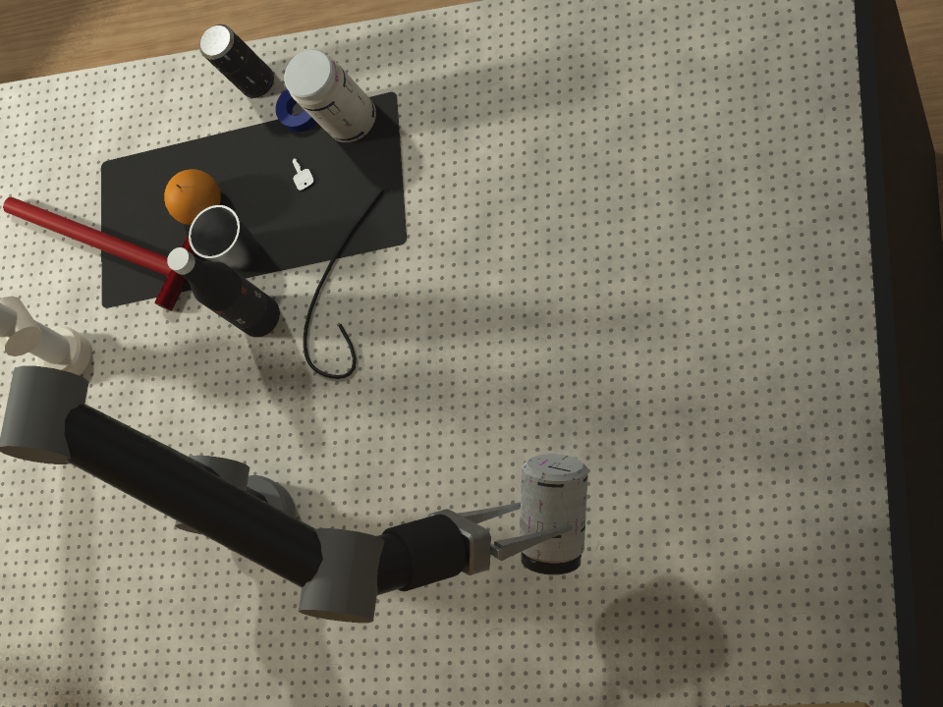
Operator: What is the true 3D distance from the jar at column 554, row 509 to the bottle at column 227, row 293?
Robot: 0.55 meters or so.
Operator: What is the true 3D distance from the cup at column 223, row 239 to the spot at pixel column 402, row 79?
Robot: 0.33 meters or so.
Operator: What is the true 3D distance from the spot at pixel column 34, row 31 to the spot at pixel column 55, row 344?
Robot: 1.45 meters or so.
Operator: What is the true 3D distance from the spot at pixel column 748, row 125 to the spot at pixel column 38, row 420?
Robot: 0.98 meters or so.
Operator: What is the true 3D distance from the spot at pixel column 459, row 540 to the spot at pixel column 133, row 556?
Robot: 0.63 meters or so.
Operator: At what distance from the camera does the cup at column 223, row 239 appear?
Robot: 2.45 meters from the camera.
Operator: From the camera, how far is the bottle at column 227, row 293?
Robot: I'd estimate 2.28 meters.
